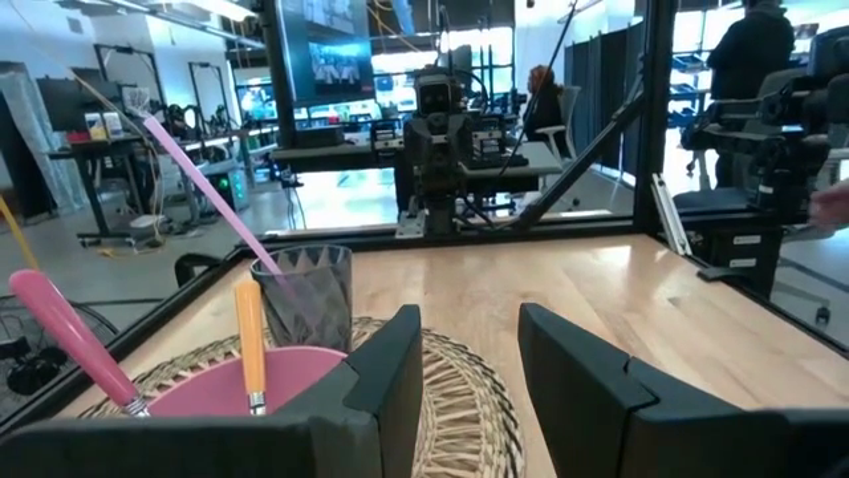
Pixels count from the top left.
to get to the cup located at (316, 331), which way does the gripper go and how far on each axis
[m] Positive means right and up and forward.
[-0.108, -0.143, +0.226]
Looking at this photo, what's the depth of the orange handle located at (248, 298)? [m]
0.335
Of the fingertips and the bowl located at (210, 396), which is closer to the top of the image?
the fingertips
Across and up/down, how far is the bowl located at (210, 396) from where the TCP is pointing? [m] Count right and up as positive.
[-0.162, -0.145]
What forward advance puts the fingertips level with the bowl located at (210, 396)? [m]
0.145
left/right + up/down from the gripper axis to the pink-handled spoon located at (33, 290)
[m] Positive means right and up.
[-0.233, -0.051]
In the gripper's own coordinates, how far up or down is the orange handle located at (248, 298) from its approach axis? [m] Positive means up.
-0.099
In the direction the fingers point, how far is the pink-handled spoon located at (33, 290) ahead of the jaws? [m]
0.119
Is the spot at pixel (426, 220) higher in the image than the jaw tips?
yes
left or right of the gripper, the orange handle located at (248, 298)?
left
